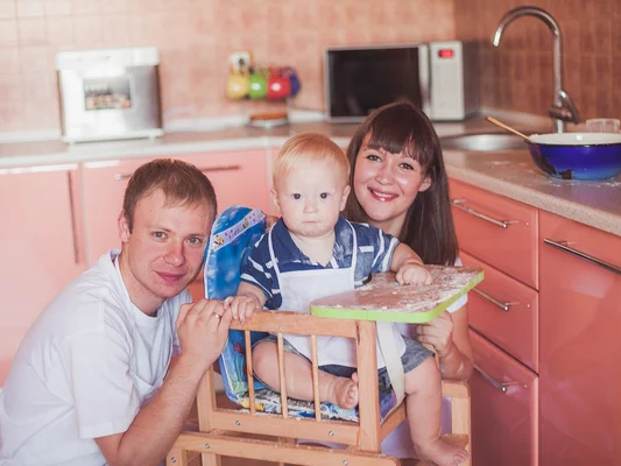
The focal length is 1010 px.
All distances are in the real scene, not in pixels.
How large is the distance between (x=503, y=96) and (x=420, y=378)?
2.36 metres

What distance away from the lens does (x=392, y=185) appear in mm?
2198

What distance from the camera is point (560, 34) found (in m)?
3.05

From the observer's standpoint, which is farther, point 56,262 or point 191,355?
point 56,262

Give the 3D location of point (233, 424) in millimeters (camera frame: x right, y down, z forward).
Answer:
(-137, 342, 1794)

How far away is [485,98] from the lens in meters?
4.17

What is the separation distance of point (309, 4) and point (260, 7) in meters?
0.21

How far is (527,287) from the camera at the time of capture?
2.44m

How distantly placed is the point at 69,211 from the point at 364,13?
1572 millimetres

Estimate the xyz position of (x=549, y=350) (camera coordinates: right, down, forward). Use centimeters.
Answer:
(56, 27, 235)

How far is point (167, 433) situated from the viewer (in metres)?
1.77

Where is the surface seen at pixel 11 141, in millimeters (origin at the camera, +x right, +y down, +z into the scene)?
(-1207, -369, 4044)

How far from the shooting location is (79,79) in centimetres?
373

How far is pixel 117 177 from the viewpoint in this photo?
11.6 ft

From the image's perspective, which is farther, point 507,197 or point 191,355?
point 507,197

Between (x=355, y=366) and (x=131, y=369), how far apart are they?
44cm

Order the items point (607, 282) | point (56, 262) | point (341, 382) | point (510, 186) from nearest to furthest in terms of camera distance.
point (341, 382), point (607, 282), point (510, 186), point (56, 262)

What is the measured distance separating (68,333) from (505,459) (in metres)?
1.31

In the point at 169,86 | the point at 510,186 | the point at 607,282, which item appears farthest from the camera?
the point at 169,86

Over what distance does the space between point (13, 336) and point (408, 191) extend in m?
1.91

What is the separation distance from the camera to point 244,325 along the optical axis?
5.62 ft

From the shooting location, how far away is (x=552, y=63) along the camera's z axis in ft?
11.2

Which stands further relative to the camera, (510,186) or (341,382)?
(510,186)
